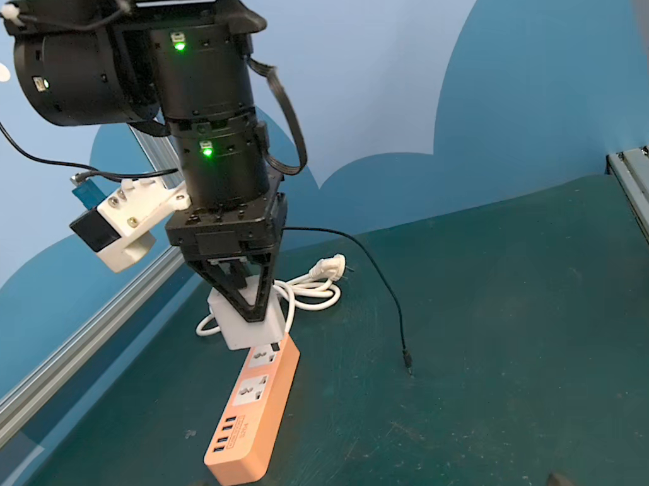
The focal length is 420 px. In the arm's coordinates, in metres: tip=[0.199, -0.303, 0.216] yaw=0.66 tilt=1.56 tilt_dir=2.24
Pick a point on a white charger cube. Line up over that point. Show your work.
White charger cube: pixel (245, 333)
Going straight down, the gripper lands: below the picture
Error right in the picture ~ -0.149 m
Error up in the picture ~ 0.216 m
Picture right, in the arm's axes = (cos(yaw), sin(yaw)) = (cos(0.66), sin(0.66)) = (0.790, 0.613)
Picture up, in the arm's axes = (-sin(yaw), cos(yaw)) = (-0.613, 0.790)
Move = error right * picture right + error up * picture up = -0.149 * (0.790, 0.613) + 0.216 * (-0.613, 0.790) = (-0.250, 0.079) m
New position = tip + move = (0.199, -0.303) + (-0.250, 0.079) = (-0.051, -0.224) m
Length of the move = sqrt((-0.250)**2 + 0.079**2) = 0.262 m
Already lined up (within 0.02 m)? 0.262 >= 0.02, so no
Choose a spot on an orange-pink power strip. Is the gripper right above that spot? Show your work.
Orange-pink power strip: pixel (248, 422)
Going straight down, the gripper lands: below the picture
Error right in the picture ~ -0.188 m
Error up in the picture ~ 0.210 m
Picture right, in the arm's axes = (cos(yaw), sin(yaw)) = (cos(0.66), sin(0.66)) = (0.790, 0.613)
Picture up, in the arm's axes = (-sin(yaw), cos(yaw)) = (-0.613, 0.790)
Move = error right * picture right + error up * picture up = -0.188 * (0.790, 0.613) + 0.210 * (-0.613, 0.790) = (-0.277, 0.051) m
New position = tip + move = (0.199, -0.303) + (-0.277, 0.051) = (-0.078, -0.252) m
Length of the move = sqrt((-0.277)**2 + 0.051**2) = 0.282 m
Lined up (within 0.02 m)? 0.282 >= 0.02, so no
